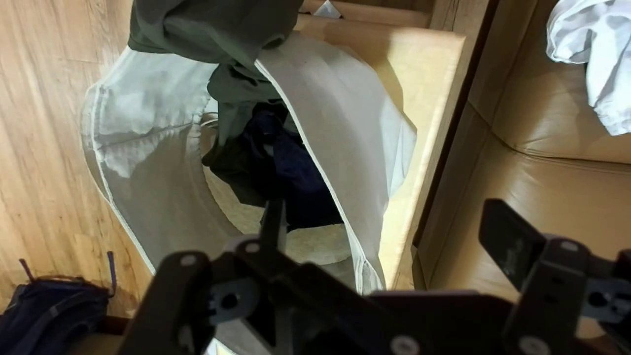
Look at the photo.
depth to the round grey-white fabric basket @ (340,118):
45.4 cm.
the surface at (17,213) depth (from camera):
154.5 cm.
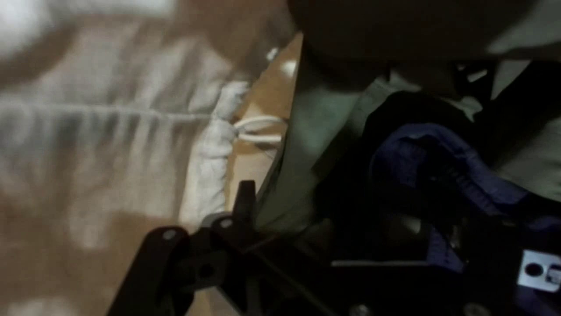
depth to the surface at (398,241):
22.2 cm.
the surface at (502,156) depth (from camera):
18.0 cm.
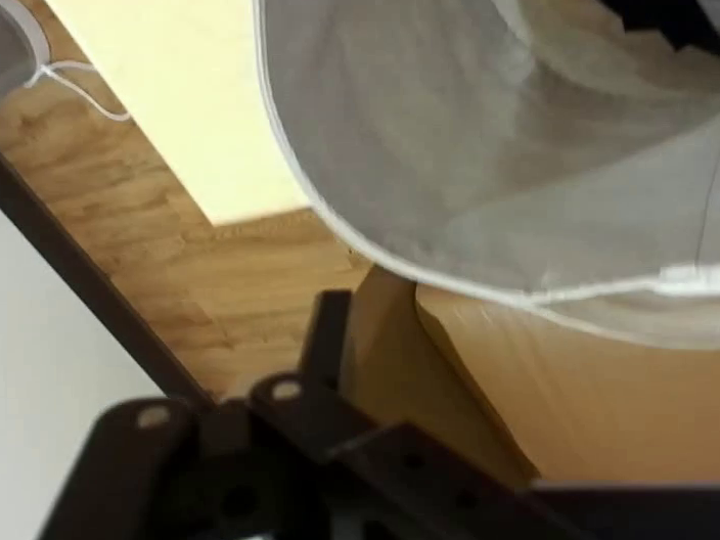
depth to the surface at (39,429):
202.7 cm.
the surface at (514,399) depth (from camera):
101.1 cm.
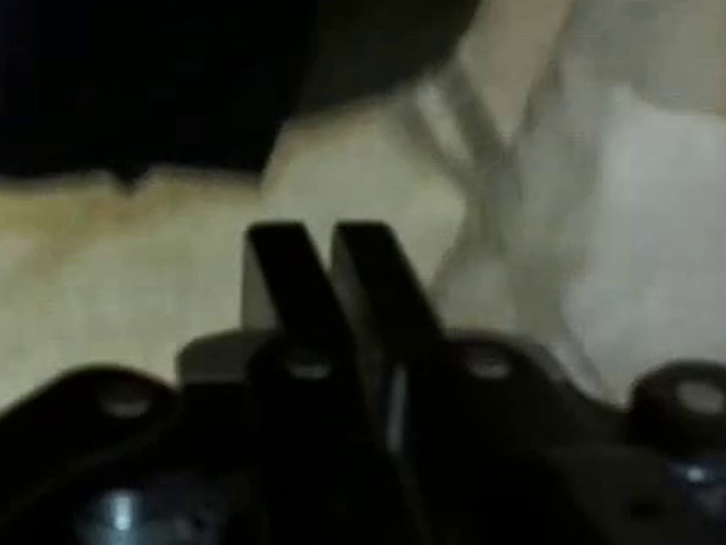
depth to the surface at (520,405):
12.9 cm.
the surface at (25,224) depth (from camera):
33.8 cm.
